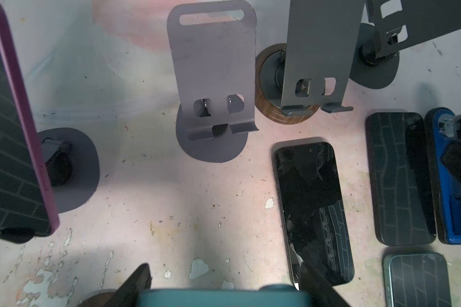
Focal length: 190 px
1. Which direction, right or left, would you tug the purple-edged phone to get it farther from the middle of the image?
Left
2. In a per-half count of items, which half's total, left or right, does the purple-edged phone add to?
Left
